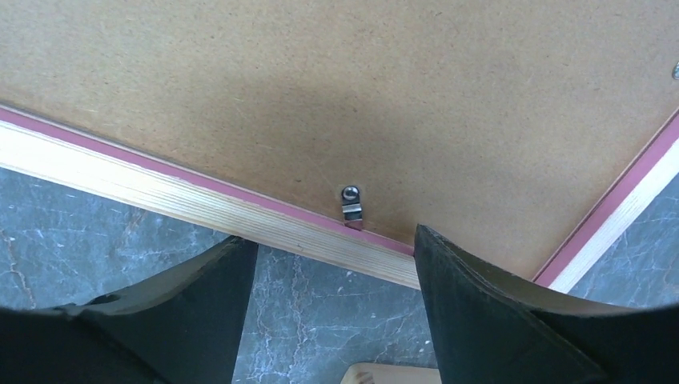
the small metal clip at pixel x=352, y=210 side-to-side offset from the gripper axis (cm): right by 0.7
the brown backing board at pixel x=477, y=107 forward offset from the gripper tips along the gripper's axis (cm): 2.8
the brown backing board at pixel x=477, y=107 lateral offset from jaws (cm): right by 5.5
